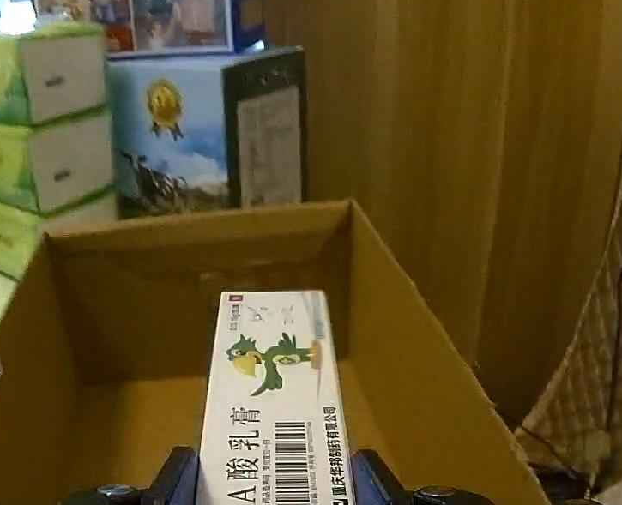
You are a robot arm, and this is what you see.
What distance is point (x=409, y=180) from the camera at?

79.2 cm

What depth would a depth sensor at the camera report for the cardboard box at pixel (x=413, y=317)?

32.0 cm

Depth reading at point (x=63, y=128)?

53.6 cm

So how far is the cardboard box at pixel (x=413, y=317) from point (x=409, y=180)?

49.3 cm

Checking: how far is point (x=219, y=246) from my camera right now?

42.5 cm

